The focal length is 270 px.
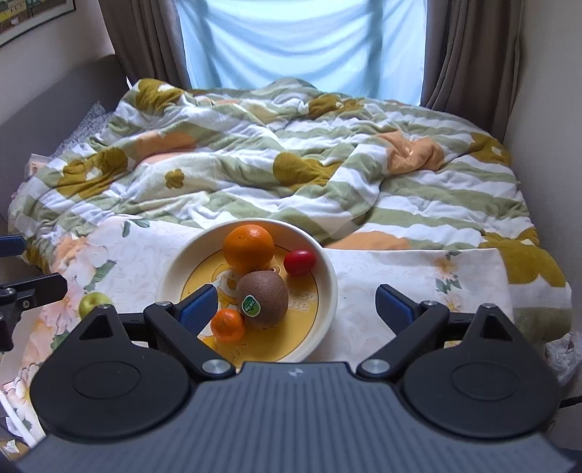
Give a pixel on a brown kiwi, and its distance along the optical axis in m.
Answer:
(263,295), 0.254 m

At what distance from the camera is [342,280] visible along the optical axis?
311 mm

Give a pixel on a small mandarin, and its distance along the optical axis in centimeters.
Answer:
[228, 325], 24.7 centimeters

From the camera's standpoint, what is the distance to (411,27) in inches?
38.05

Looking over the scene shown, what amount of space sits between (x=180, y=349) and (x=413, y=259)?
325 millimetres

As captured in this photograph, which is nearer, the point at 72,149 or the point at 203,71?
the point at 72,149

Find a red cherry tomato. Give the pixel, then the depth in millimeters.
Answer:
(299, 263), 295 millimeters

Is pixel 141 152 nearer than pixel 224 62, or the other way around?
pixel 141 152

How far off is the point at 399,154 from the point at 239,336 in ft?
2.243

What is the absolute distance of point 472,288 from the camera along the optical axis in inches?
10.93

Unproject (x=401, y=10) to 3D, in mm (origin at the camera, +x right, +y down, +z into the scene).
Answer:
(512, -1017, 913)

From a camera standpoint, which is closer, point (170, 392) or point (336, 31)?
point (170, 392)

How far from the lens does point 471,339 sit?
60 mm

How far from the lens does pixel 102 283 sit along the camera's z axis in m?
0.321

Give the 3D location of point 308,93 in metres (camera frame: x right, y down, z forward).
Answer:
(0.061, -0.560, 1.073)

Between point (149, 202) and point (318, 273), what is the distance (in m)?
0.620

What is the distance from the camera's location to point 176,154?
805mm

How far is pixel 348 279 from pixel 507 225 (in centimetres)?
55.3

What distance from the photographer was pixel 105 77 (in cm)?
111.4

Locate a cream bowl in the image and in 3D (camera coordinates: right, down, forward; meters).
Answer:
(329, 277), at (0.037, 0.055, 0.276)

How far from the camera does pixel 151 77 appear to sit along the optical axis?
1221 mm
